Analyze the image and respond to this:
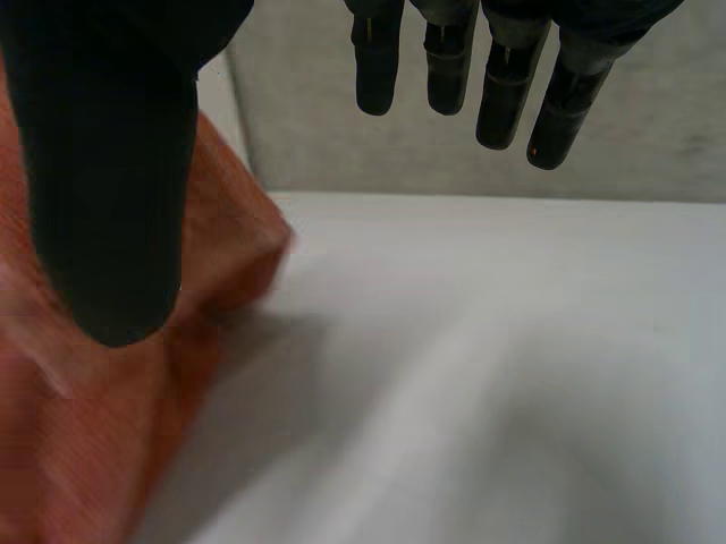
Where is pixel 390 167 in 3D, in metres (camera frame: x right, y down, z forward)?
(0.055, -0.177, 0.781)

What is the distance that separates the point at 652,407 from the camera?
26.0 cm

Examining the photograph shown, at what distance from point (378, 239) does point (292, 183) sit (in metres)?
0.41

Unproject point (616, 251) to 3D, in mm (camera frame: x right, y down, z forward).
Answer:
(266, -18, 459)

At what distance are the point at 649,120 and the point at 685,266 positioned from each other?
237 mm

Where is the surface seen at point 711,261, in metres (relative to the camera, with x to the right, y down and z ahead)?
(0.328, -0.007, 0.412)

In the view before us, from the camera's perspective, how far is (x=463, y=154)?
69.9 centimetres

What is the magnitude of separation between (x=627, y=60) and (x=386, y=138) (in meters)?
0.36

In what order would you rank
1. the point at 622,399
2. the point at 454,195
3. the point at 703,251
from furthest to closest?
the point at 454,195 → the point at 703,251 → the point at 622,399

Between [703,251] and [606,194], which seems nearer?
[703,251]

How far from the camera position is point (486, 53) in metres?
0.62

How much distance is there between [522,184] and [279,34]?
0.51 metres

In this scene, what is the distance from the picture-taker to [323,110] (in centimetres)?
81.5

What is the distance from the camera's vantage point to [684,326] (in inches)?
12.62

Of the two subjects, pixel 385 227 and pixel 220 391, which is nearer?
pixel 220 391

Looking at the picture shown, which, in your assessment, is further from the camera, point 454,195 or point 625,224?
point 454,195

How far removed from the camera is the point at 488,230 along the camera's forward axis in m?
0.56

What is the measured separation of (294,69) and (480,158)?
384 mm

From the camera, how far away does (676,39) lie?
504 mm

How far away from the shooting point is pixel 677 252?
43.8cm

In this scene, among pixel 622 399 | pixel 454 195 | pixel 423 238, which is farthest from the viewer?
pixel 454 195

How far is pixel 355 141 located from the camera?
0.80m

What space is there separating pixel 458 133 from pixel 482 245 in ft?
0.81
